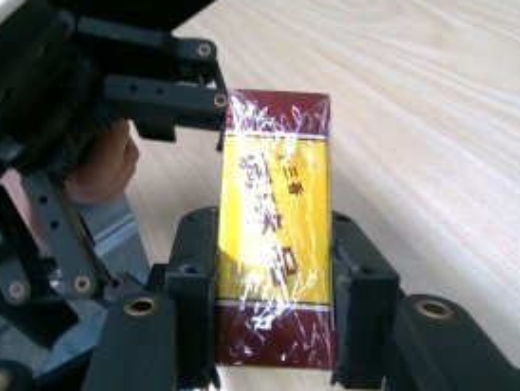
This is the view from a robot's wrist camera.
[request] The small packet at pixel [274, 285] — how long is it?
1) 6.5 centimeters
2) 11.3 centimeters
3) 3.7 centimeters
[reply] 1
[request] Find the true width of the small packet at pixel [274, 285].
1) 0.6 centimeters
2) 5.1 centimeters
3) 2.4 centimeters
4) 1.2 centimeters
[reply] 3
